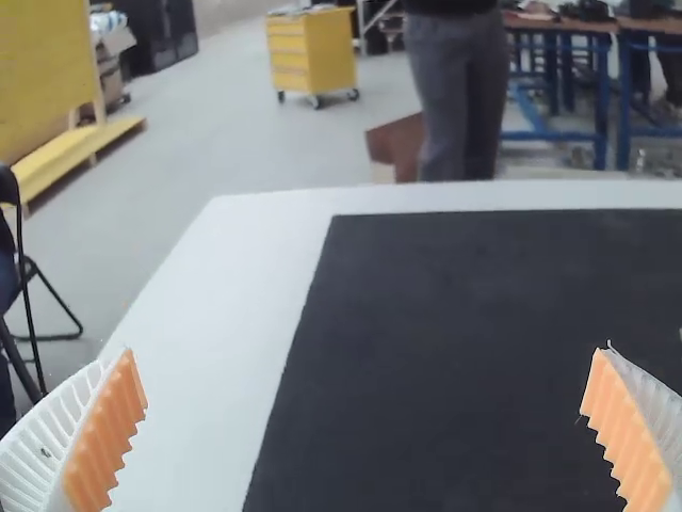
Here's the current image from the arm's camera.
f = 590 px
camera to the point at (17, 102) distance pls It's about 217.4 centimetres away.
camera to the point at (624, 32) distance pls It's about 250.9 centimetres away.
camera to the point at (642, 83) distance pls It's about 368.1 centimetres away.
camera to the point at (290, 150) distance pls It's about 353.5 centimetres away.
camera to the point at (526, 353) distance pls It's about 60.6 centimetres away.
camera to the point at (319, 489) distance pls It's about 46.9 centimetres away.
